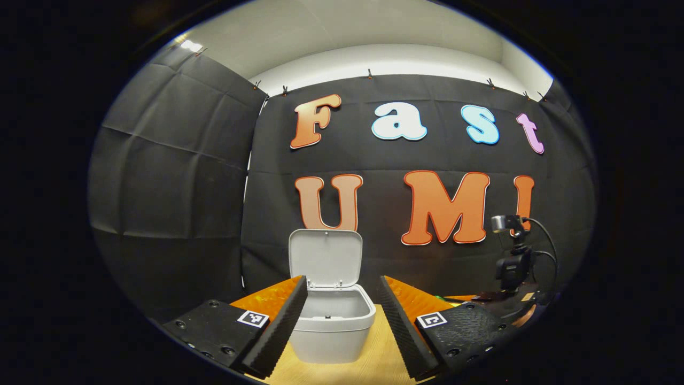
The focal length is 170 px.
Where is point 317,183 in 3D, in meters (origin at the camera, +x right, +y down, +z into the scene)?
(-0.109, -0.058, 0.776)

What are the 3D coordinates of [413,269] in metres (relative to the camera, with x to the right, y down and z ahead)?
(0.303, 0.353, 0.610)

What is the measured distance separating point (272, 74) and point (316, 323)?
8.314ft

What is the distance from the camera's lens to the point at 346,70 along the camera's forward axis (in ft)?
3.250

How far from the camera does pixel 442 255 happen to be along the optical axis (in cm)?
57.3

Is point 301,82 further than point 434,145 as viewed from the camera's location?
Yes

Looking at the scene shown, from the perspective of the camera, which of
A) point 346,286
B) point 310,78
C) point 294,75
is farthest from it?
point 294,75

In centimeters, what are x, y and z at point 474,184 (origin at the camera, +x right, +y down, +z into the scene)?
(53.6, -4.9, 54.0)

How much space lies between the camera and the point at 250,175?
861 mm

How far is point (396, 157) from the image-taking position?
684 millimetres

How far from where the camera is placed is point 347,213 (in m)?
0.704

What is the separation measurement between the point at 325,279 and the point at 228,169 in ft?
2.474

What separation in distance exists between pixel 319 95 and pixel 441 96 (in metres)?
0.749

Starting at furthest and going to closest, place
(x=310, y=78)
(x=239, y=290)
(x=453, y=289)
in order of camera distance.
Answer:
(x=310, y=78) → (x=239, y=290) → (x=453, y=289)

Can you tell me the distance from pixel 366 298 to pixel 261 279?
66.5 centimetres

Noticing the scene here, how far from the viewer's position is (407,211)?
2.082ft

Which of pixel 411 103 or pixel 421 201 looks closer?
pixel 421 201

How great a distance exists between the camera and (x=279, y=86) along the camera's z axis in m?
1.168

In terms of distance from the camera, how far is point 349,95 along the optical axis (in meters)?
0.861

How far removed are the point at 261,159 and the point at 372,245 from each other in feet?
2.543

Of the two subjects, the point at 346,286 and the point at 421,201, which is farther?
the point at 421,201

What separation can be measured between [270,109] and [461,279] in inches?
62.73

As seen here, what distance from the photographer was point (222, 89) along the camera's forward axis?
62.4 centimetres
